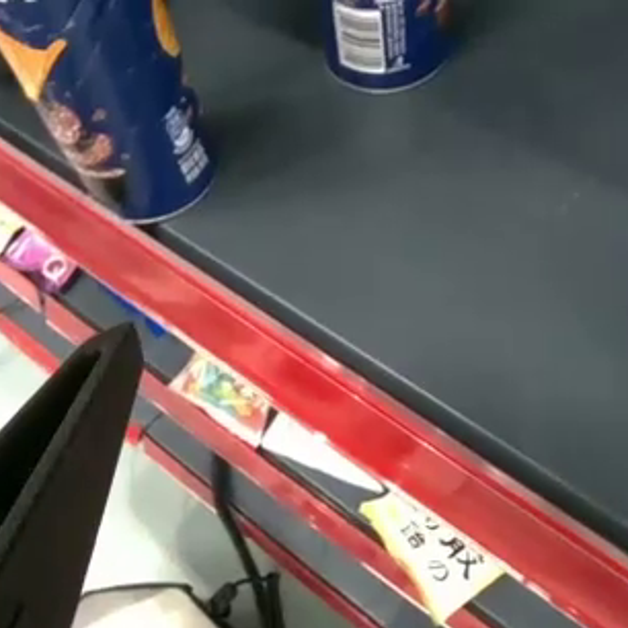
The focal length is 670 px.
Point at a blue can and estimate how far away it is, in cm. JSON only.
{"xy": [89, 50], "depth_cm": 23.2}
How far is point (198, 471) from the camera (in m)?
1.157
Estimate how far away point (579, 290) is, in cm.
26.9
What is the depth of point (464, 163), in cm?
30.7
